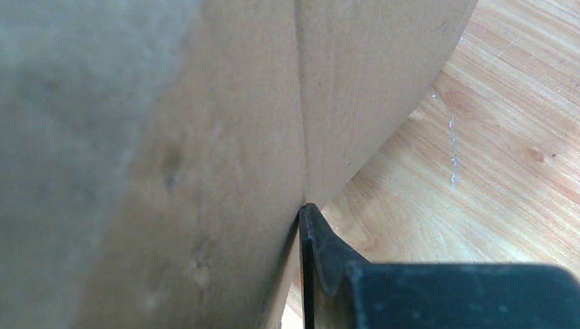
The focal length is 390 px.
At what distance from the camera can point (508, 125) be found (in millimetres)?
215

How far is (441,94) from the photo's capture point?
9.00 inches

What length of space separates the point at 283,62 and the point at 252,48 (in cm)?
1.2

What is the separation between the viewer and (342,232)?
0.23 meters

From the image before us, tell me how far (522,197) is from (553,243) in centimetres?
2.7

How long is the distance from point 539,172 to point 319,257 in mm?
175

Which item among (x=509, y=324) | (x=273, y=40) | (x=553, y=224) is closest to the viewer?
(x=509, y=324)

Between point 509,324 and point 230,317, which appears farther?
point 230,317

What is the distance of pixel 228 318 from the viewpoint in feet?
0.24

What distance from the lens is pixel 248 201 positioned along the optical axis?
0.08 m

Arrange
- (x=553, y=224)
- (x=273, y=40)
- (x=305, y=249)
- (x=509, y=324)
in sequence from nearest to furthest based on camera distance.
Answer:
(x=509, y=324), (x=273, y=40), (x=305, y=249), (x=553, y=224)

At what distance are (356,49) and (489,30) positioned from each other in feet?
0.55

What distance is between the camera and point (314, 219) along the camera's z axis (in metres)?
0.12

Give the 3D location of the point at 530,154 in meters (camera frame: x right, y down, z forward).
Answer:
(0.131, -0.005, 0.209)

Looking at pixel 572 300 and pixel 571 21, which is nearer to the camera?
pixel 572 300

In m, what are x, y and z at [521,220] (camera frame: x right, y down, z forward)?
(0.123, 0.030, 0.204)

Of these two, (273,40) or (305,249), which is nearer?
(273,40)

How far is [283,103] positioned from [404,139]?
0.16m

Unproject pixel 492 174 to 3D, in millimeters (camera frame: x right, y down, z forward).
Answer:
(111, 6, 212)

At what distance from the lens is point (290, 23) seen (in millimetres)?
73

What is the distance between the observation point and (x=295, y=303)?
22.4 cm

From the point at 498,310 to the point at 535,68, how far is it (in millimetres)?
233

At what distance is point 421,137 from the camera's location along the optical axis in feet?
0.74
